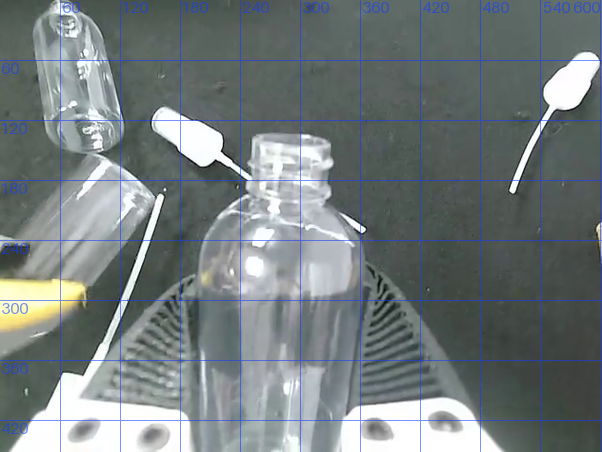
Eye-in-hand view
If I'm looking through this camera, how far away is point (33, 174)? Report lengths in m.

0.257

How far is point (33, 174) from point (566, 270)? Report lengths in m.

0.306

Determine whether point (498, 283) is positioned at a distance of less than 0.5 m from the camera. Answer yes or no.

Yes.

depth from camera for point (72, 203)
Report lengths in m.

0.218

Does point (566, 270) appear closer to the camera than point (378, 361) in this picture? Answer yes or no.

No.

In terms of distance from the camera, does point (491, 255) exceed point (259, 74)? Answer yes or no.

No.

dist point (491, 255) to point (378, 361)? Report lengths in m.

0.164

